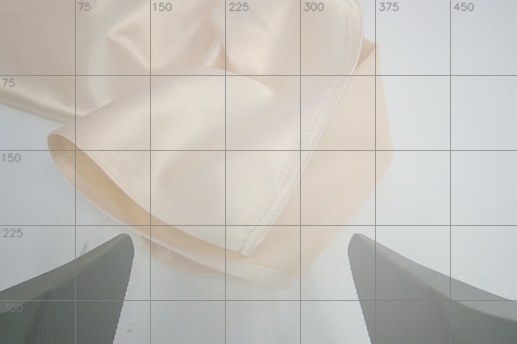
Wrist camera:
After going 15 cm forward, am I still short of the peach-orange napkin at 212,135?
No.
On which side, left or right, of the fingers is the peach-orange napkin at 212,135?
left
